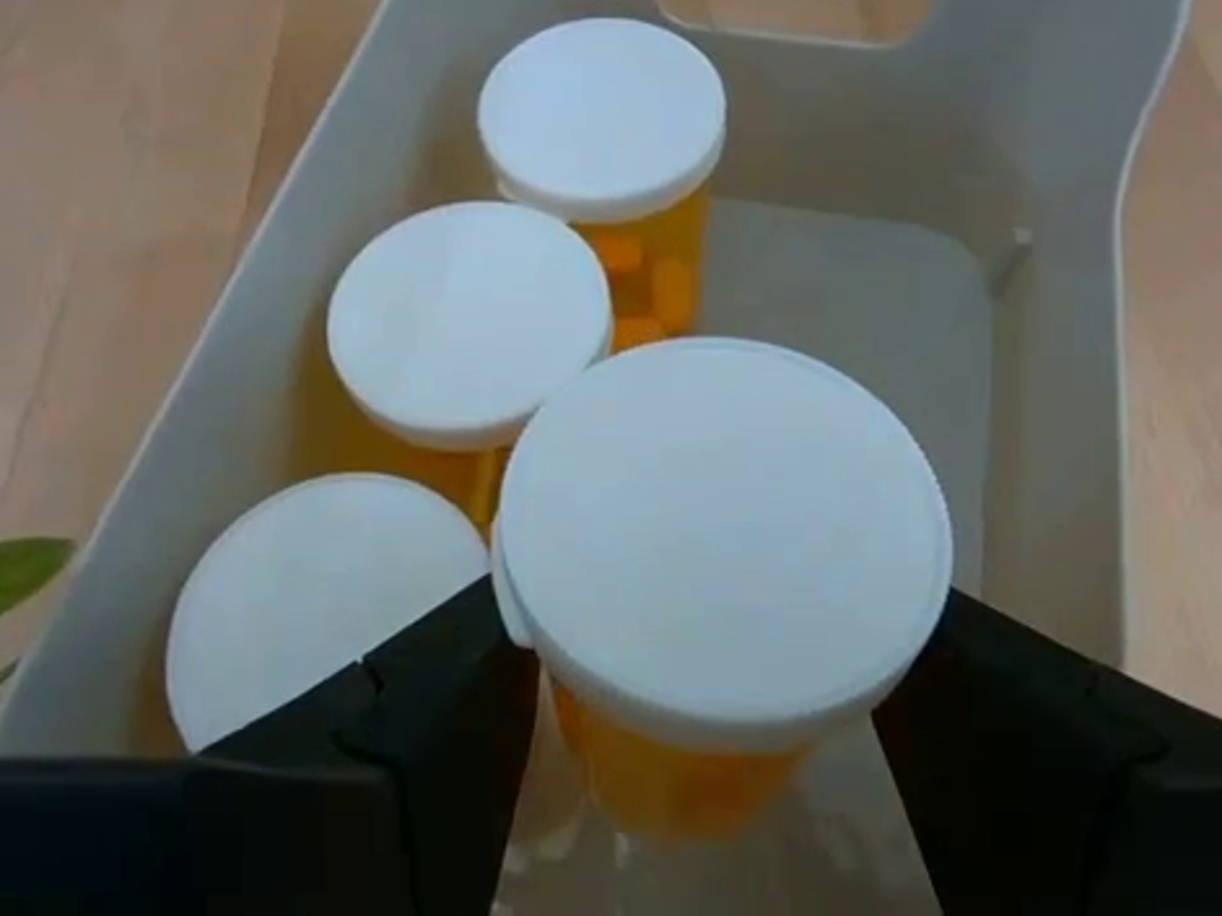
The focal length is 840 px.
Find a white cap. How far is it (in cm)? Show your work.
Position in the image: (603, 99)
Edge pixels: (478, 120), (725, 120)
Size in the image = 725 - 478 = 247 px
True size: about 4.3 cm
Distance from the camera = focal length * true size / size in the image = 840 * 4.3 / 247 = 14.6 cm
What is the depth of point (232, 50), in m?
0.26
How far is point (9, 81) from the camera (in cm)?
26.0
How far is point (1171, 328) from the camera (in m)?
0.19
